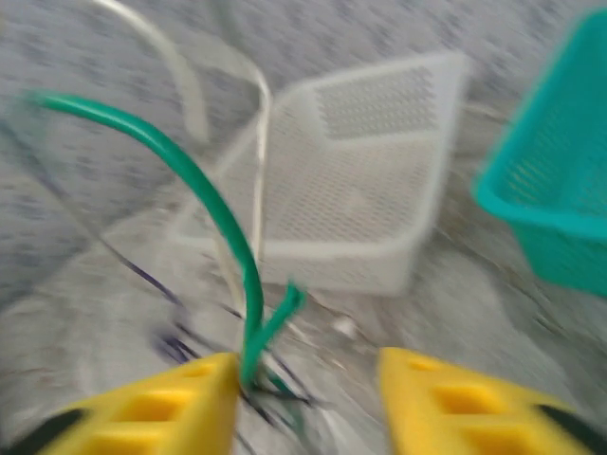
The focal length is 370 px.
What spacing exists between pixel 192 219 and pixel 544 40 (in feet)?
1.603

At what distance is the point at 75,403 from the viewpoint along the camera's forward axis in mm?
391

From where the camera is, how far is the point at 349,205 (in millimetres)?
466

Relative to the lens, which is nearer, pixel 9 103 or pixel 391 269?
pixel 391 269

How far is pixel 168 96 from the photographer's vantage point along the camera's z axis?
0.764m

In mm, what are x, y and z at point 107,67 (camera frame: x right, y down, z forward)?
(-362, -294, 673)

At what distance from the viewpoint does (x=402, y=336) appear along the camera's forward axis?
1.036ft

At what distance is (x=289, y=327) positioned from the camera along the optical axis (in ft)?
1.201

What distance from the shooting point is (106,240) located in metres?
0.650

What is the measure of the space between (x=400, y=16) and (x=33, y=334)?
2.332ft

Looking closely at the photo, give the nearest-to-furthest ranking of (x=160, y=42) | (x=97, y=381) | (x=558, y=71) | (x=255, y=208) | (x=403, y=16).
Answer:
1. (x=558, y=71)
2. (x=97, y=381)
3. (x=255, y=208)
4. (x=403, y=16)
5. (x=160, y=42)

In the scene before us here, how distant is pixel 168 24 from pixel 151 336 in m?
0.620

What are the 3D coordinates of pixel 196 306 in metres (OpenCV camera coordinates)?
(-0.128, 0.093, 0.438)

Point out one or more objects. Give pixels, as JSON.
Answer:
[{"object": "green cable", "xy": [203, 194]}, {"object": "pale cable", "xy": [185, 81]}]

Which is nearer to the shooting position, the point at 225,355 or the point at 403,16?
the point at 225,355

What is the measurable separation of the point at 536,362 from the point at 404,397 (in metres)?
0.253

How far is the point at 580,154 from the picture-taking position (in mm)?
383

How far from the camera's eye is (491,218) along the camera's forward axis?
37.7 cm
